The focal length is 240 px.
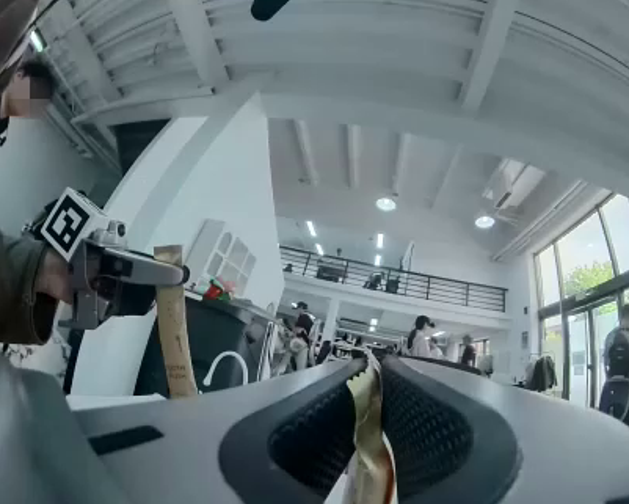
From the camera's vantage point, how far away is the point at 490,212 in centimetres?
549.7

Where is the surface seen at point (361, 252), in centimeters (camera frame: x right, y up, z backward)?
(143.1, -0.5, -721.3)

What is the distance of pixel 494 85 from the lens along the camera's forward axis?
3.378 feet

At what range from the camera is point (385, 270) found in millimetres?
6818

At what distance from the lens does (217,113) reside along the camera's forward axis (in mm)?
1463

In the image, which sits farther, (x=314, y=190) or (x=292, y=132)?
(x=314, y=190)

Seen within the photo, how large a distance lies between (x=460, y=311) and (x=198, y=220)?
6467 millimetres

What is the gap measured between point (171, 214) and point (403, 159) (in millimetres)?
5812

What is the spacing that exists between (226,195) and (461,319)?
6.356 meters

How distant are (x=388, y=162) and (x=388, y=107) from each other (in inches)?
212.44

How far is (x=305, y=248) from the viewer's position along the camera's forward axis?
7.597 m

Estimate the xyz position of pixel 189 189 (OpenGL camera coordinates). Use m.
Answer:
(-0.715, 0.341, -1.303)

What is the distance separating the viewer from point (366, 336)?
6857 millimetres

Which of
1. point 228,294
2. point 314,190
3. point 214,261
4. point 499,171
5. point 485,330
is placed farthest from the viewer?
point 314,190

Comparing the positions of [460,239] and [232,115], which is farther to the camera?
[460,239]

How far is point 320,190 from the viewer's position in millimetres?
7668

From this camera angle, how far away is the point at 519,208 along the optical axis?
476.4 centimetres
